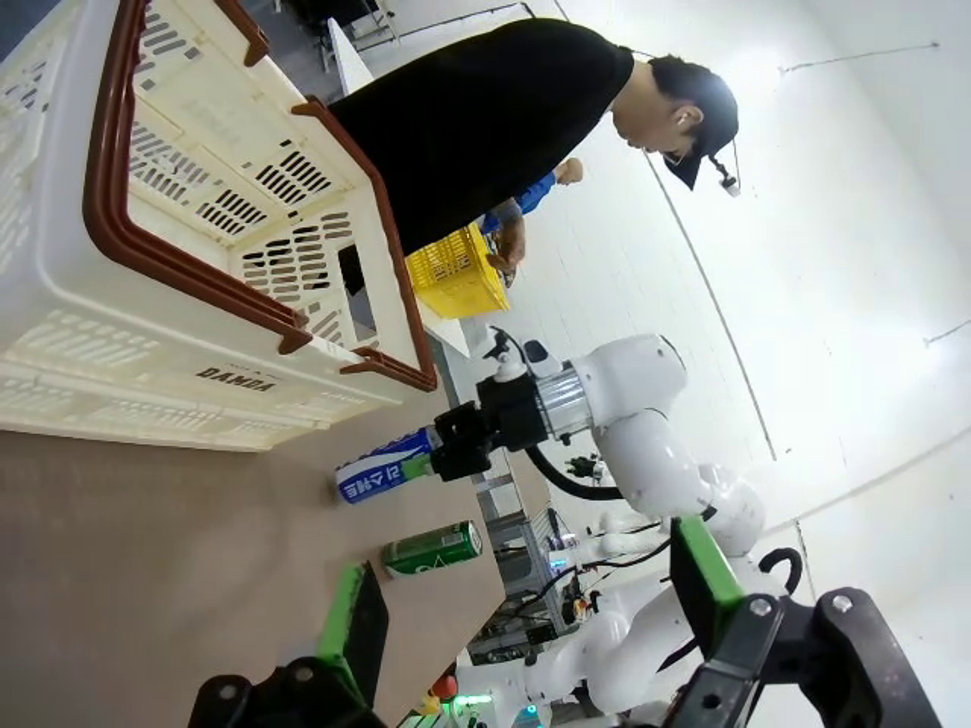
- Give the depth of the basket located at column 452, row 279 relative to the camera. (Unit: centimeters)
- That's 155.9 cm.
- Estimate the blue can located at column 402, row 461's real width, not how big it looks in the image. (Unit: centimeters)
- I'd say 4.5 cm.
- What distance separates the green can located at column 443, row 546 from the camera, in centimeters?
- I'd estimate 68.9 cm.
